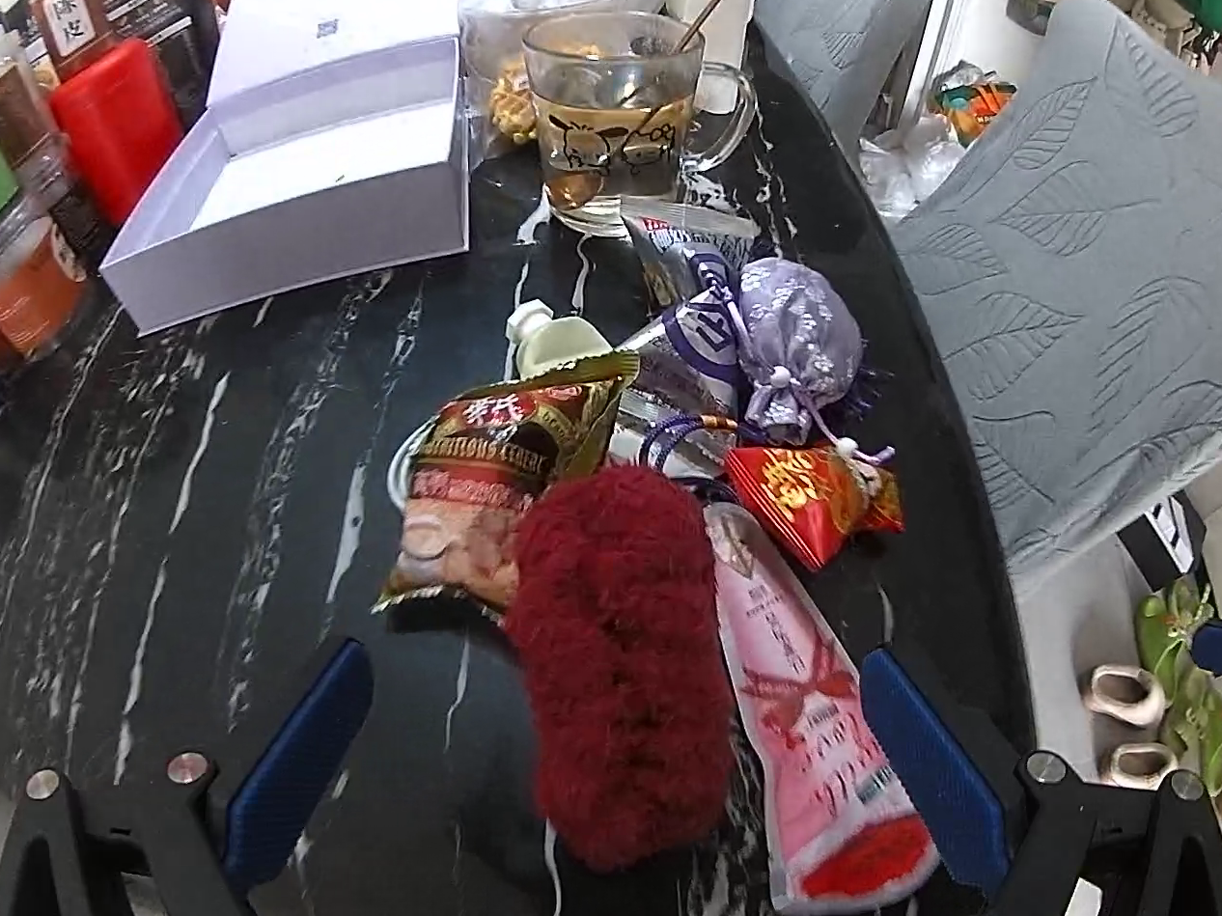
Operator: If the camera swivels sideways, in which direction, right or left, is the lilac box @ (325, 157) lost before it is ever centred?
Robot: Right
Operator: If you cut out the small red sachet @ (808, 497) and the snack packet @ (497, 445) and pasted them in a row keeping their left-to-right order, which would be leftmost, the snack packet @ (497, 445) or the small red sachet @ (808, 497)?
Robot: The snack packet
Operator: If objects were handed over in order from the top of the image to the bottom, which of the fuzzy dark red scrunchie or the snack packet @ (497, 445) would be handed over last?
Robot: The fuzzy dark red scrunchie
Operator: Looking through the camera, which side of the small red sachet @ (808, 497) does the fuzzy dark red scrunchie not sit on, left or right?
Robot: Right
